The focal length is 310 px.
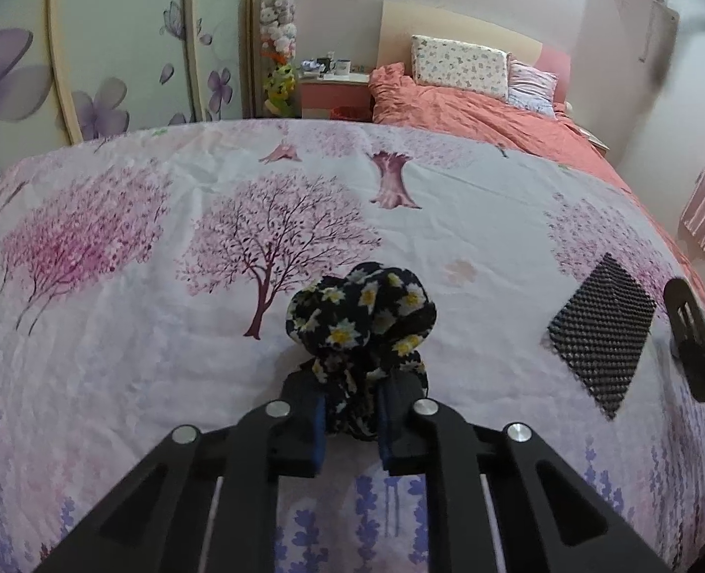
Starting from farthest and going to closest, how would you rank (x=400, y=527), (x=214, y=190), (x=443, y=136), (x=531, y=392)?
(x=443, y=136) > (x=214, y=190) > (x=531, y=392) > (x=400, y=527)

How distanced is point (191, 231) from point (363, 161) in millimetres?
161

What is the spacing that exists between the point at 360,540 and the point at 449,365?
0.09 m

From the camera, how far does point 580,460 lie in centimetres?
10.6

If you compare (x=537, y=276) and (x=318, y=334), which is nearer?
(x=318, y=334)

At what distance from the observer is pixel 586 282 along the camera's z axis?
190 millimetres

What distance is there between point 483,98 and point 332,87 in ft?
2.99

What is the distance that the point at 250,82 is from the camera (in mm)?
1696

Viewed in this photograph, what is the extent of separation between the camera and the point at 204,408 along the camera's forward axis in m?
0.12

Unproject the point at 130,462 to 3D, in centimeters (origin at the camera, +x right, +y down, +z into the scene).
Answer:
(-9.8, 7.8, 9.1)

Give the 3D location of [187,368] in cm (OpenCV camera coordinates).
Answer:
(-7.8, 3.9, 12.6)

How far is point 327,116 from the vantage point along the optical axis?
1658 millimetres

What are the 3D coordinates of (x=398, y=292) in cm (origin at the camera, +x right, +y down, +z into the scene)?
(1.5, 0.2, 10.1)

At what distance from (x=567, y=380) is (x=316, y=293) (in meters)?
0.15

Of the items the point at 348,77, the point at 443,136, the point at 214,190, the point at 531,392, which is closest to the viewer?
the point at 531,392

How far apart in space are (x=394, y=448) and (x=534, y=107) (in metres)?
2.25

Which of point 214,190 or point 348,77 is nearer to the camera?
point 214,190

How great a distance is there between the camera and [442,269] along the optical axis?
18.3 cm

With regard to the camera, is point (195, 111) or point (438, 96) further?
point (438, 96)

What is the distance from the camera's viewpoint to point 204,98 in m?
1.18

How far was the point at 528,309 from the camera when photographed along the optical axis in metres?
0.17

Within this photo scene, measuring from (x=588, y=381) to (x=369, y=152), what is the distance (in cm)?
26.4

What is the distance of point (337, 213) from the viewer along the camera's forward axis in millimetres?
208
